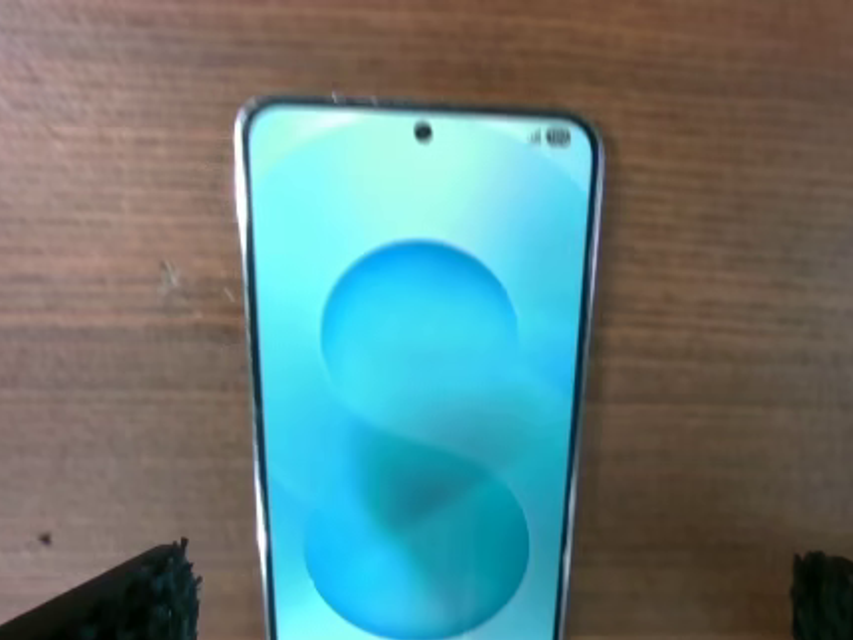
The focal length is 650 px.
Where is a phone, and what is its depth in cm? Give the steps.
Position in the image: (420, 207)
Opposite edges: (253, 407), (579, 407)
Size in the image = 579 - 253 = 326 px
Physical size ≈ 7.0 cm
Depth = focal length * physical size / size in the image = 650 * 7.0 / 326 = 14.0 cm
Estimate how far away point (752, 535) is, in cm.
16.5
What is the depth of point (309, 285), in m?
0.130
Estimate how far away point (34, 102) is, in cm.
12.4
